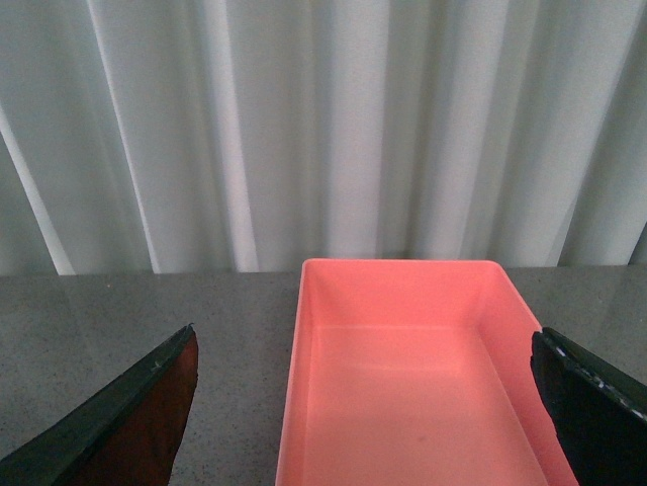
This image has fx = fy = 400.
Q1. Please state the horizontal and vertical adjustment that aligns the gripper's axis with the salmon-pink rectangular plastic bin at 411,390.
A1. 9 centimetres right, 29 centimetres down.

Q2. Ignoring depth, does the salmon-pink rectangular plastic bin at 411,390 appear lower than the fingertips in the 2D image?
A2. Yes.

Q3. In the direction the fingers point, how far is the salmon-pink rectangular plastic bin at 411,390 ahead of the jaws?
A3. 23 centimetres.

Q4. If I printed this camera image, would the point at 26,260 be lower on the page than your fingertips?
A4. No.

